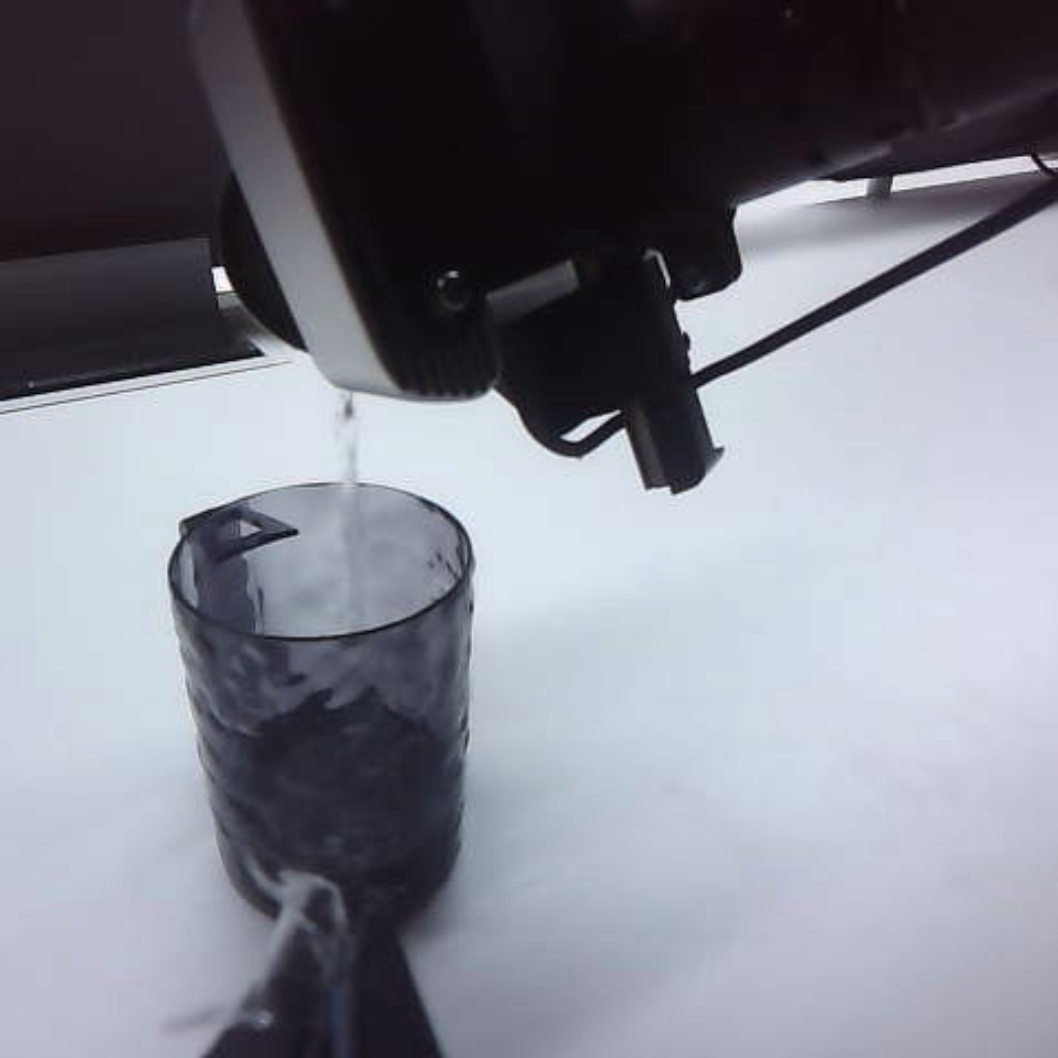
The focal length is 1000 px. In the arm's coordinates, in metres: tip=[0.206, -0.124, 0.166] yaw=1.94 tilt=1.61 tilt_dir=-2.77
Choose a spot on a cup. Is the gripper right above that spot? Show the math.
Cup: pixel (325, 695)
Spot straight below the gripper: below the image
Error right in the image ≈ -0.021 m
Error up in the image ≈ 0.120 m
Image right, in the arm's axes = (cos(yaw), sin(yaw)) = (cos(1.94), sin(1.94)) = (-0.361, 0.933)
Image up, in the arm's axes = (-sin(yaw), cos(yaw)) = (-0.933, -0.361)
Move = error right * image right + error up * image up = -0.021 * (-0.361, 0.933) + 0.120 * (-0.933, -0.361) = (-0.104, -0.063) m
New position = tip + move = (0.206, -0.124) + (-0.104, -0.063) = (0.102, -0.187) m
Distance to move = sqrt((-0.104)^2 + (-0.063)^2) = 0.122 m
Lined up (within 0.02 m)? 0.122 >= 0.02, so no
